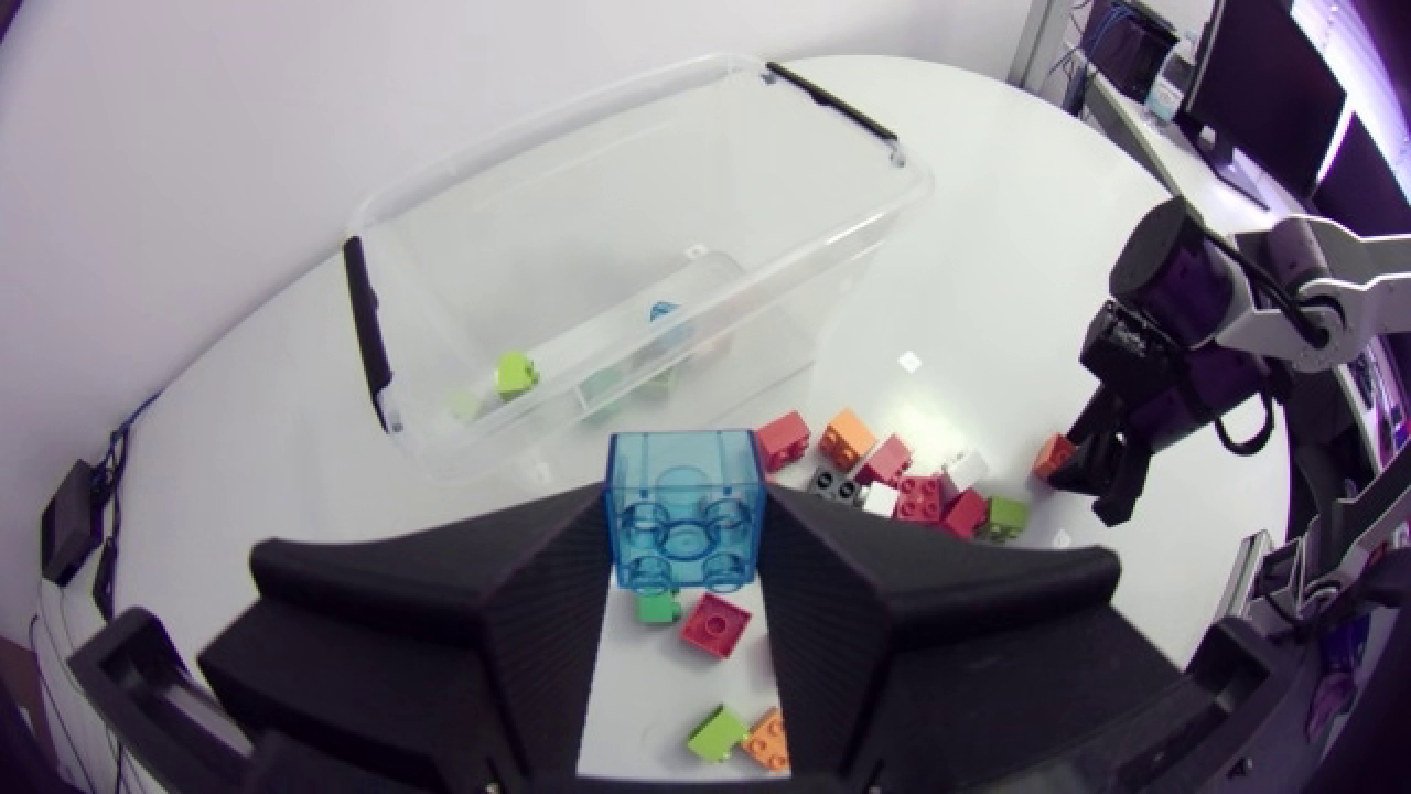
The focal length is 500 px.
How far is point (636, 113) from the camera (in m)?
0.299
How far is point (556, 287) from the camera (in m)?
0.360
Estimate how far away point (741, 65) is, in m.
0.300
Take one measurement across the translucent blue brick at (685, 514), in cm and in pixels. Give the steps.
Physical span ≈ 3.3 cm
Endpoints: (683, 433), (687, 586)
Span in pixels = sqrt((687 - 683)^2 + (586 - 433)^2) = 153 px
